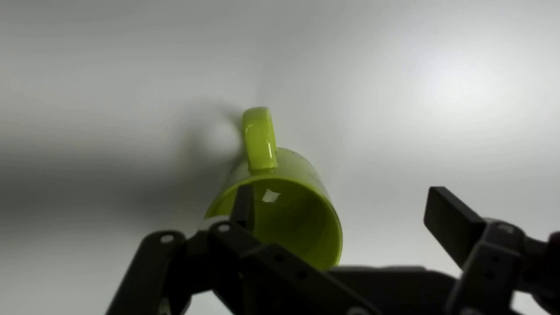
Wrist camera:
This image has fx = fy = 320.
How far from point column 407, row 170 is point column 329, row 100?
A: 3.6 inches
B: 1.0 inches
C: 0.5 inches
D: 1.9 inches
A: 3.6 inches

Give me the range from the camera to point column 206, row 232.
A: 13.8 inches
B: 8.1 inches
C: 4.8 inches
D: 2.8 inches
C: 4.8 inches

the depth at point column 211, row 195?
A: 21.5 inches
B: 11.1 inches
B: 11.1 inches

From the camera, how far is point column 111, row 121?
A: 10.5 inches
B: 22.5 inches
A: 10.5 inches

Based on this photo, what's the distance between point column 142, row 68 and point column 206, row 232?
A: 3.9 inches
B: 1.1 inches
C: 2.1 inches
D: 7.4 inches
D: 7.4 inches

